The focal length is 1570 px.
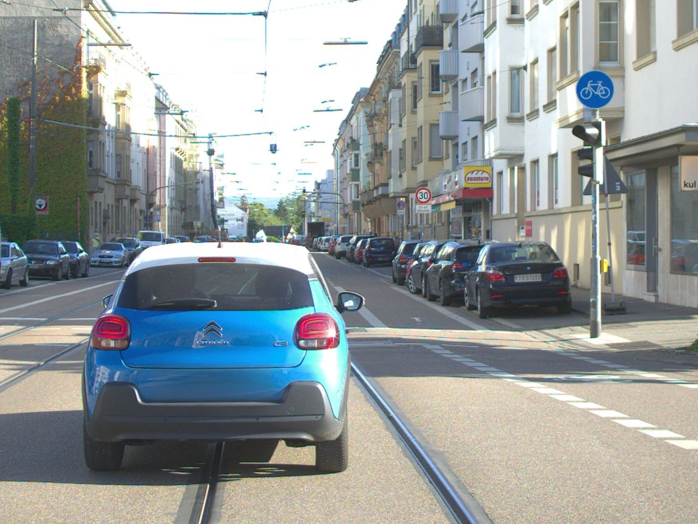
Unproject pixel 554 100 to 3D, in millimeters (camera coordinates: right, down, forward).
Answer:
(6282, -4901, 48254)

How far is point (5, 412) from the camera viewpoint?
46.2ft

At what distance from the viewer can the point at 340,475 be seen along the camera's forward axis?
31.5ft

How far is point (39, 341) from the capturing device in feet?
77.1

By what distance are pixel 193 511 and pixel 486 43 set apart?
53.1m

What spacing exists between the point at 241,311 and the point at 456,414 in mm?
4818

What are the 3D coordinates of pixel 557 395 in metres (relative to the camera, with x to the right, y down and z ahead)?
(2.09, 1.32, 15.78)

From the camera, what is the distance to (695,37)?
3129 centimetres

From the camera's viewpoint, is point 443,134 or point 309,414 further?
point 443,134

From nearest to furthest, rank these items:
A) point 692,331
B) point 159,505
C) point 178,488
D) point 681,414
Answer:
point 159,505 < point 178,488 < point 681,414 < point 692,331

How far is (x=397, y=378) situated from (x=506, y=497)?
7.93 metres

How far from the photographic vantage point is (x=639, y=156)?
103 feet

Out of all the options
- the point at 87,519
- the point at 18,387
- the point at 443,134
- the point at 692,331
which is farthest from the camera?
the point at 443,134

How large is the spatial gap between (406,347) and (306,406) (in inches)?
516

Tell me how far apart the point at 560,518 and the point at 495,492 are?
897mm

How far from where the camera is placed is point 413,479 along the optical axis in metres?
10.1

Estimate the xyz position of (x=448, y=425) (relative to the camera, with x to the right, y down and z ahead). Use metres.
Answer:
(0.82, 1.35, 13.11)

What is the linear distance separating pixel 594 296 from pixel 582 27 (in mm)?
6885

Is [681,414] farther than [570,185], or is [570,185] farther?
[570,185]

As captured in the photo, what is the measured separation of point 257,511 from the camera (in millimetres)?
8903

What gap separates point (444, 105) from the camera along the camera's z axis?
257ft

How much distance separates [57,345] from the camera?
22472mm
